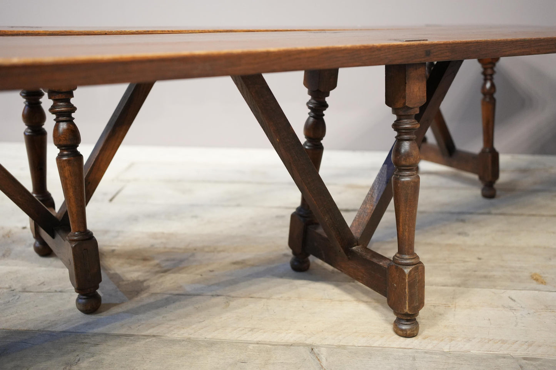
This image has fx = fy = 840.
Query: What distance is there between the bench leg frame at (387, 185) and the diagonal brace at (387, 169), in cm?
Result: I get 3cm.
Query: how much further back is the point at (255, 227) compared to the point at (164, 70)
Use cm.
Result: 91cm behind.
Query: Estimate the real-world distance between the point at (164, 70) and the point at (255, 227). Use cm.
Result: About 95cm, straight-line.
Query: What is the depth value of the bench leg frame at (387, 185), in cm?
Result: 155cm from the camera.
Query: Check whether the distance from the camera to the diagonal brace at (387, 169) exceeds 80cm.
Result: yep
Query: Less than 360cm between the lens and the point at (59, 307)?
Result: yep
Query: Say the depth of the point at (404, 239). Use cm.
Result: Its depth is about 145cm.
